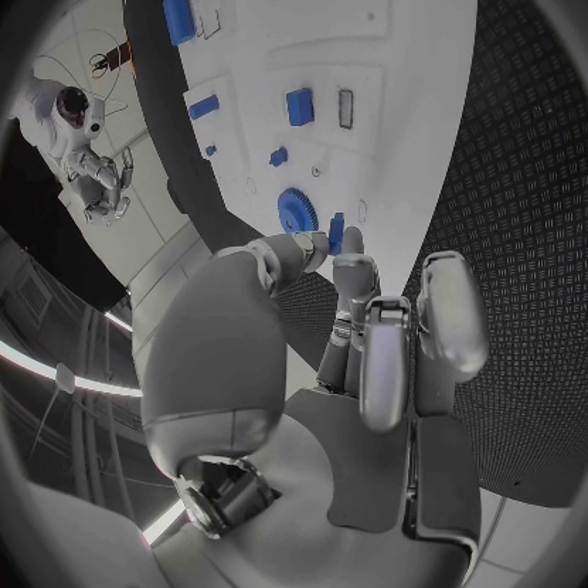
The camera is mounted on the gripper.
point x=374, y=119 vs the gear near x=296, y=208 closest - point x=374, y=119
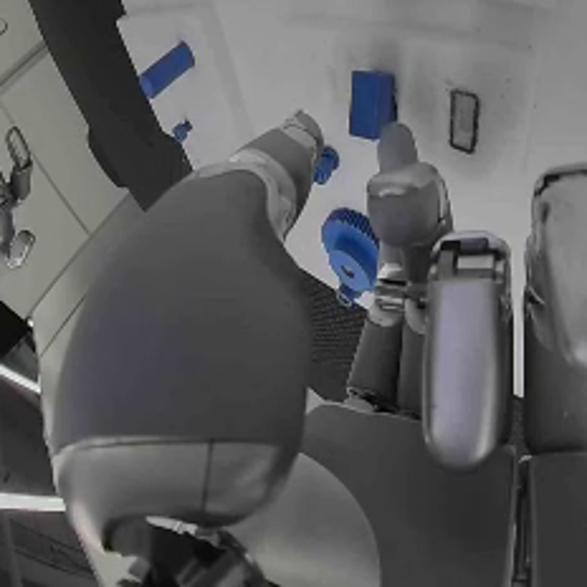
the gear near x=345, y=256 vs point x=72, y=18 closest - the gear near x=345, y=256
